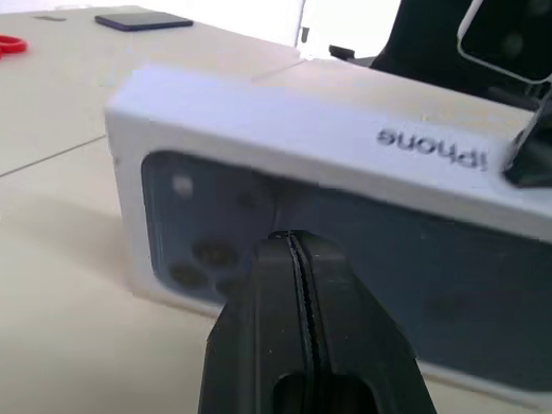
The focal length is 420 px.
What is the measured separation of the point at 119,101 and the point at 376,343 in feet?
0.342

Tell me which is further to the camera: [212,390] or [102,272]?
[102,272]

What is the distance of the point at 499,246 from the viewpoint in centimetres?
12.4

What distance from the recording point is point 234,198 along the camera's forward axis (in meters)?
0.131

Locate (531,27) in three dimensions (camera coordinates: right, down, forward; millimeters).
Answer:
(97, -69, 163)

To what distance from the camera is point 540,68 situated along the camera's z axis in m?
0.168

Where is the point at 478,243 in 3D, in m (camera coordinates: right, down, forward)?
(0.058, 0.010, 0.123)

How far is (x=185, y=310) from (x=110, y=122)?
0.288ft

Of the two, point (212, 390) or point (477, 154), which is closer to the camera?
point (212, 390)

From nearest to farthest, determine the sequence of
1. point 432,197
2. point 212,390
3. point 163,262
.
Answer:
point 212,390, point 432,197, point 163,262

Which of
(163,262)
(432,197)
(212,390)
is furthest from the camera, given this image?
(163,262)

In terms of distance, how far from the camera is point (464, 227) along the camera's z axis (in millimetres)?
121

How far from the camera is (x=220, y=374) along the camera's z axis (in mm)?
60

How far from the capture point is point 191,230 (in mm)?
147

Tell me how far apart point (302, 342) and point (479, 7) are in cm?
16.3

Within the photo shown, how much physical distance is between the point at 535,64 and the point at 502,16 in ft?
0.075

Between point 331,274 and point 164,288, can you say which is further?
point 164,288

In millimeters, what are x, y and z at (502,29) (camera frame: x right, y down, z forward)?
(89, -70, 168)

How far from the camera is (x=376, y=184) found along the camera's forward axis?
116 mm

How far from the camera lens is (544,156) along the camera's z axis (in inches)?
4.59

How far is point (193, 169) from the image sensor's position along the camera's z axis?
12.8 centimetres

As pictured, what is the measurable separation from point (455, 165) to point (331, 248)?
0.058 m
